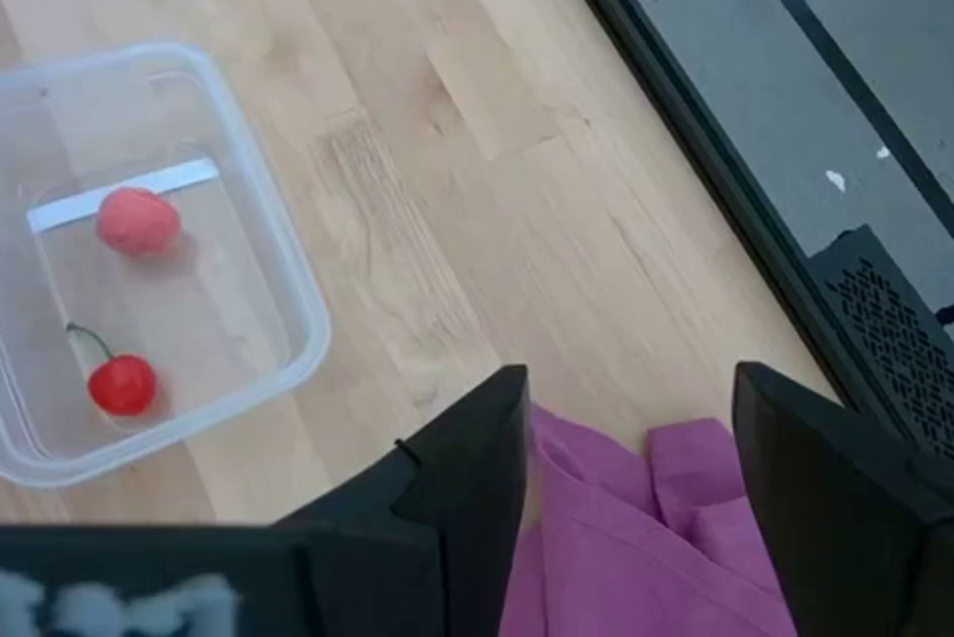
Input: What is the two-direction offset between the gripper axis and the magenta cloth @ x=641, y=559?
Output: The end effector points straight at the magenta cloth after shifting 2.0 centimeters right and 14.9 centimeters down.
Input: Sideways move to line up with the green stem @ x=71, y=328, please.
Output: Lining my fingers up with the green stem @ x=71, y=328 takes a sideways move of 22.9 centimeters left.
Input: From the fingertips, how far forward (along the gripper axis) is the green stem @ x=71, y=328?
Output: The gripper's remaining advance to be level with the green stem @ x=71, y=328 is 16.1 centimeters.
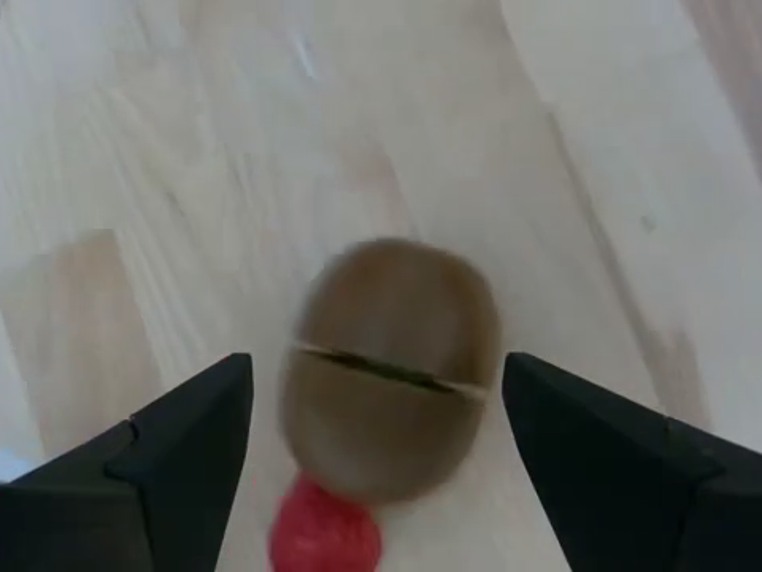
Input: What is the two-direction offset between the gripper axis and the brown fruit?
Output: The end effector points straight at the brown fruit after shifting 0.4 centimeters right and 1.3 centimeters up.
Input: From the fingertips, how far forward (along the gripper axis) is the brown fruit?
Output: The gripper's remaining advance to be level with the brown fruit is 0.8 centimeters.
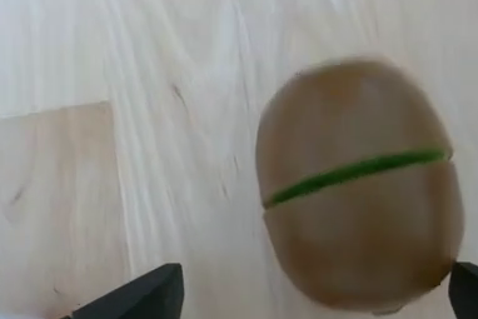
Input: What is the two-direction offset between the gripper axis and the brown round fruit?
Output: The end effector points straight at the brown round fruit after shifting 1.6 centimeters right and 1.8 centimeters up.
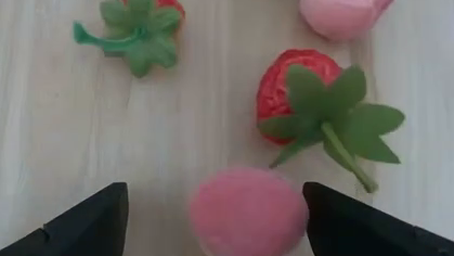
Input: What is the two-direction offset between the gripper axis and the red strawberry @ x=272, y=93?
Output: The end effector points straight at the red strawberry @ x=272, y=93 after shifting 1.6 centimeters right and 3.2 centimeters up.
